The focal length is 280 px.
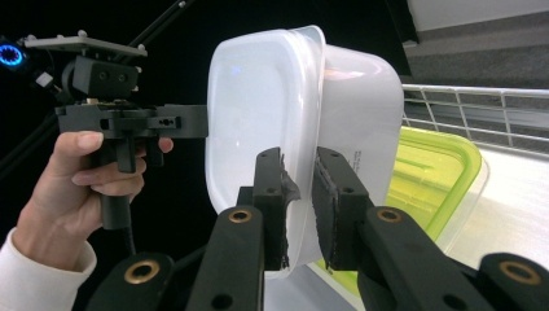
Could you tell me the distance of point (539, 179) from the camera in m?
0.173

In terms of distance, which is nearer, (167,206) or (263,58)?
(263,58)

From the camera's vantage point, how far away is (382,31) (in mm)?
1265

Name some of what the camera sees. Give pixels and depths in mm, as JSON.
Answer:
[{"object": "container", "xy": [259, 103], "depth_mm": 140}]

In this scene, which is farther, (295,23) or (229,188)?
(295,23)

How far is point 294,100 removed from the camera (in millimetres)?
99

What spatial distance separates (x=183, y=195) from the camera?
1.244 meters

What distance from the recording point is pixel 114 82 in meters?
0.248

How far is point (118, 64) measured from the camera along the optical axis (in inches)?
9.72

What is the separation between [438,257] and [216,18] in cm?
121.0

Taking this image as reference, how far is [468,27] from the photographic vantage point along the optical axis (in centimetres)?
153.7

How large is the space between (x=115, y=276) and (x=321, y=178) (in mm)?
61

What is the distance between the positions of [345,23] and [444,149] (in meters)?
1.300

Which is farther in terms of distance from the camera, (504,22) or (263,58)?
(504,22)

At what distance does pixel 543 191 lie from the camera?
16.8 cm

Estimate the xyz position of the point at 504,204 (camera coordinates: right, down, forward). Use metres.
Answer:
(0.145, 0.031, 0.176)

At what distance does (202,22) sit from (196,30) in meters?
0.040

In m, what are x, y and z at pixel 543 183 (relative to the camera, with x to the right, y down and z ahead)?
(0.164, 0.017, 0.171)
